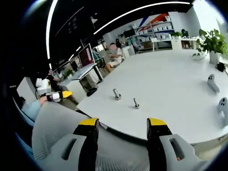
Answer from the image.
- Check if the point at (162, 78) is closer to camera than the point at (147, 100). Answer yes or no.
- No.
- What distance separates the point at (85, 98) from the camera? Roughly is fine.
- About 609 millimetres.
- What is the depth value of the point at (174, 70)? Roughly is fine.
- About 441 millimetres.
